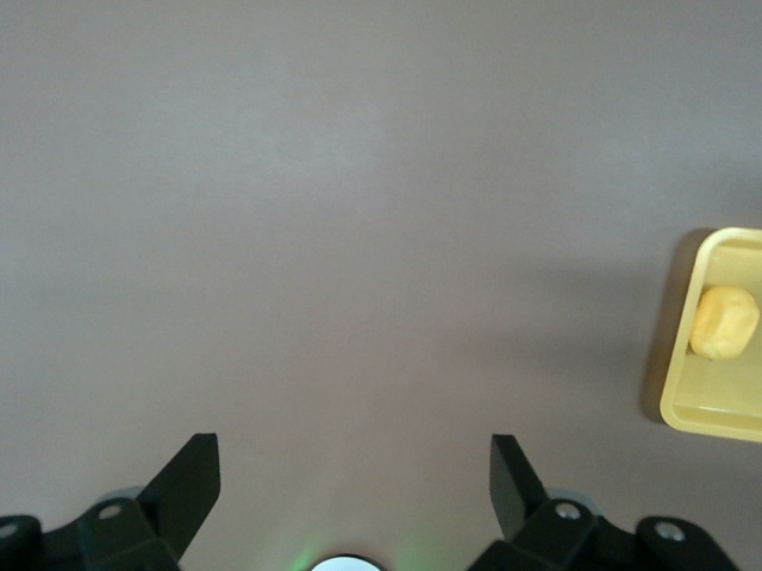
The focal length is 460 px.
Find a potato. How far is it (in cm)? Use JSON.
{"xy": [725, 324], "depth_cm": 54.4}
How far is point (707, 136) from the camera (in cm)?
54.1
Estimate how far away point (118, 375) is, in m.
0.689
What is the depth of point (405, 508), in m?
0.673
